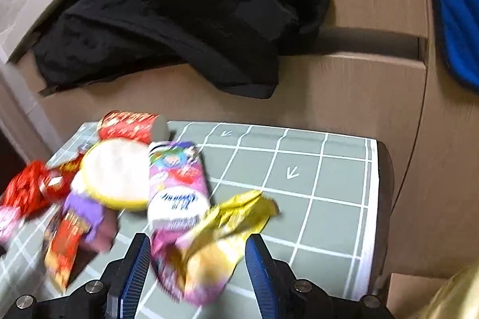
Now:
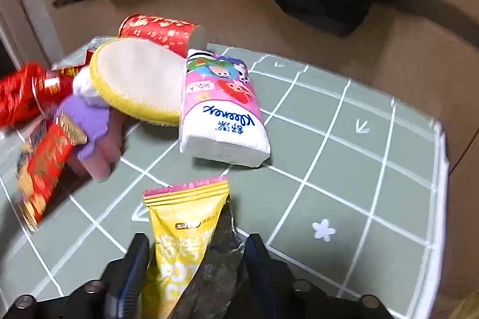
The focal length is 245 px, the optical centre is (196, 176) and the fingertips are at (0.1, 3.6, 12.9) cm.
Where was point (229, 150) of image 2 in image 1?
[180, 224]
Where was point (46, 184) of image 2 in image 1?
[67, 261]
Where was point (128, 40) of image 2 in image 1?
[106, 143]
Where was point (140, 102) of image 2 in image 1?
[120, 196]
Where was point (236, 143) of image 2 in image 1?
[184, 218]
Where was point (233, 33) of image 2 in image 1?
[188, 110]
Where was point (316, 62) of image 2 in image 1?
[257, 120]
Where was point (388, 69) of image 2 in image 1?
[317, 107]
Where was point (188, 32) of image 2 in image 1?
[150, 124]
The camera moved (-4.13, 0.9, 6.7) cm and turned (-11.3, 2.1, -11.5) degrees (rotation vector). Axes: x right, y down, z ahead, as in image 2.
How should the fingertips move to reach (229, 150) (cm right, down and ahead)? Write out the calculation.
Match in image 1: (180, 224)
Lens distortion: small
Corrected for the turn = (180, 224) rotated by (11.3, -2.1, 11.5) degrees = (167, 171)
Parallax in x = 167 - 229 = -62 px
Pixels from centre = 167 - 196 = -29 px
Depth = (focal length × move right - pixels from centre × move ahead) / parallax = (245 × (-4.13) - (-29) × 6.7) / (-62) = (-1011.85 - (-194.3)) / (-62) = -817.55 / (-62) = 13.2 cm
Right of the camera = (x - centre x) × depth / focal length = (229 - 196) × 13.2 / 245 = 1.8 cm
Down from the camera = (y - centre y) × depth / focal length = (150 - 176) × 13.2 / 245 = -1.4 cm
From the fingertips = (right, down, depth) - fingertips = (1.8, -1.4, 13.2) - (0.1, 3.6, 12.9) = (1.7, -5.0, 0.3) cm
Between the fingers? no
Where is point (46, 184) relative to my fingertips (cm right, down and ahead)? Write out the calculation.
Match in image 1: (67, 261)
Lens distortion: too large to triangulate
Depth ≈ 15.2 cm
Right of the camera ≈ -10.8 cm
Down from the camera ≈ 0.6 cm
From the fingertips = (right, down, depth) - fingertips = (-10.8, 0.6, 15.2) - (0.1, 3.6, 12.9) = (-10.9, -3.0, 2.3) cm
Between the fingers? no
